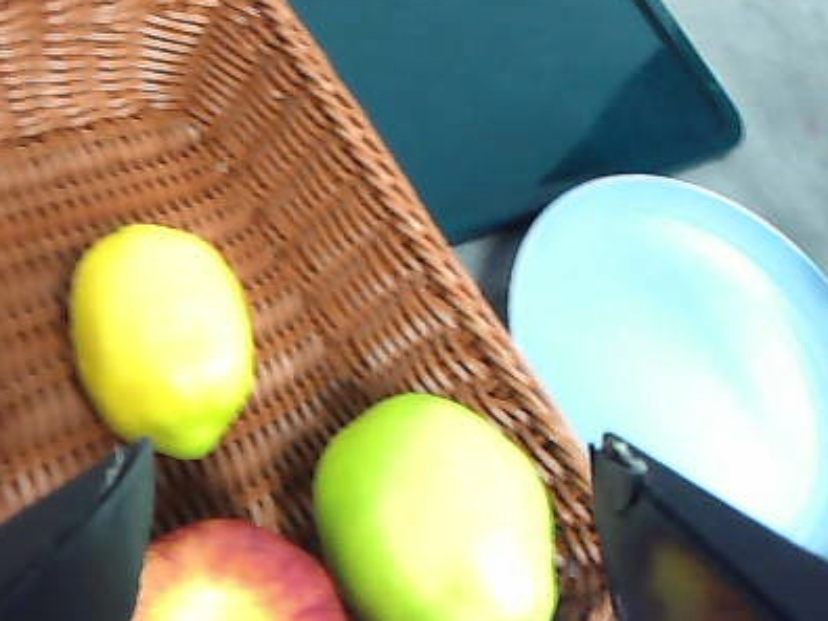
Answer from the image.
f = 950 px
Input: How far does the arm still need to advance before the fingertips are even with the blue-grey plate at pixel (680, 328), in mm?
Output: about 303 mm
Input: The lemon — depth, in mm?
Output: about 287 mm
